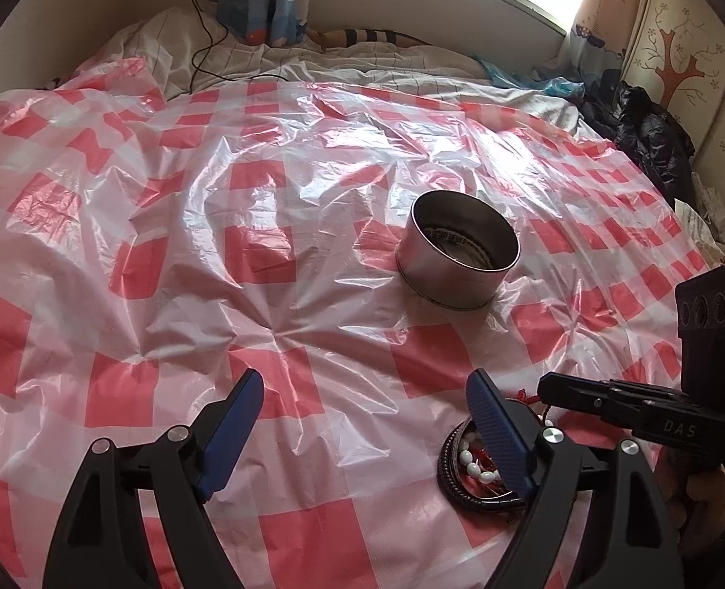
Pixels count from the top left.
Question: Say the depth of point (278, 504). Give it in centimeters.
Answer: Around 13 centimeters

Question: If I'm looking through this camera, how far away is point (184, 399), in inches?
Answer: Around 6 inches

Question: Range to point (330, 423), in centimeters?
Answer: Around 16 centimeters

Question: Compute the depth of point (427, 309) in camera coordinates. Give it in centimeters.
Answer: Around 23 centimeters

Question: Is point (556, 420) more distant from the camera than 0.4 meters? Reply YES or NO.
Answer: NO

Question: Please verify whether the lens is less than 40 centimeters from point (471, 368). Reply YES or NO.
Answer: YES

